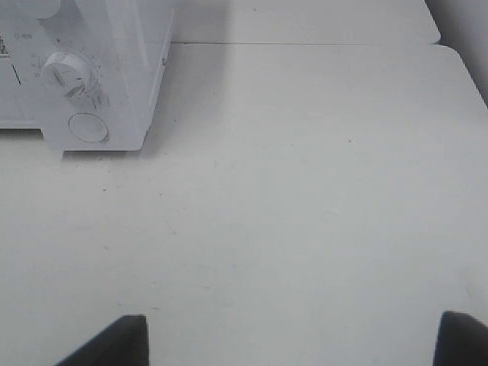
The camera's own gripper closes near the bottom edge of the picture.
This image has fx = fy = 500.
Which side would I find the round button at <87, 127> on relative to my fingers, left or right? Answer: left
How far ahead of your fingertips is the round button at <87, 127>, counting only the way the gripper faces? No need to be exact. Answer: approx. 39 centimeters
